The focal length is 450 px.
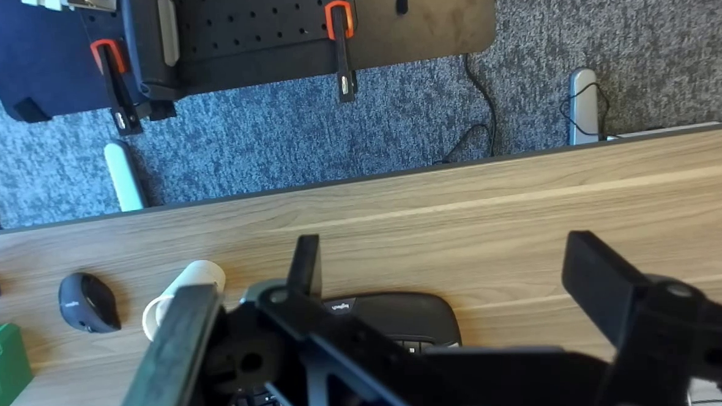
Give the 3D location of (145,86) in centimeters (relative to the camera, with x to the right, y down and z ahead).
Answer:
(-23.7, -12.8, 49.6)

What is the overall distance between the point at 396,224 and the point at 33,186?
132.9 centimetres

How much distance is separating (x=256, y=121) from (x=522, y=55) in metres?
0.781

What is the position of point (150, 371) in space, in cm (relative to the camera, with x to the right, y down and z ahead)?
(-4.1, 3.3, 8.8)

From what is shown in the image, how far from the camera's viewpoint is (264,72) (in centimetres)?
52.9

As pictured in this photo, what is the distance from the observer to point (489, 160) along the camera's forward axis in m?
0.589

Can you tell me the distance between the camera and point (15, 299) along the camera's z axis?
0.670m

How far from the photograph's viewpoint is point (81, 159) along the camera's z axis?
1.365 metres

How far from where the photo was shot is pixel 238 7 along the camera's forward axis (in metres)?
0.501

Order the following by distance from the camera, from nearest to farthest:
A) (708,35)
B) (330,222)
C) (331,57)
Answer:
(331,57), (330,222), (708,35)

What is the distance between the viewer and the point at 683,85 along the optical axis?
128.5 centimetres

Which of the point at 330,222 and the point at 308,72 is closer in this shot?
the point at 308,72

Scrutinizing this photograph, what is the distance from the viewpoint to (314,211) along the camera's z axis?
2.010ft

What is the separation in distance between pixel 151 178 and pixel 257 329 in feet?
4.702

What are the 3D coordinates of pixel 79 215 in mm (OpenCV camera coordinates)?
(-904, 40, 1448)

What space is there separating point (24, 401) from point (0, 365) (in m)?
0.140

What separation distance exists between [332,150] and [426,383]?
1304 millimetres

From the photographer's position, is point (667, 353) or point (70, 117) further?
point (70, 117)

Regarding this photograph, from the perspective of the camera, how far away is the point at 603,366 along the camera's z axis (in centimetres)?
9.1

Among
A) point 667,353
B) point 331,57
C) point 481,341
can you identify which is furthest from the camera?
point 481,341

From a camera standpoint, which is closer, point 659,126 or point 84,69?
point 84,69

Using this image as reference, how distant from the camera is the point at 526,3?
1199mm

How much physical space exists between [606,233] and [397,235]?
0.954ft
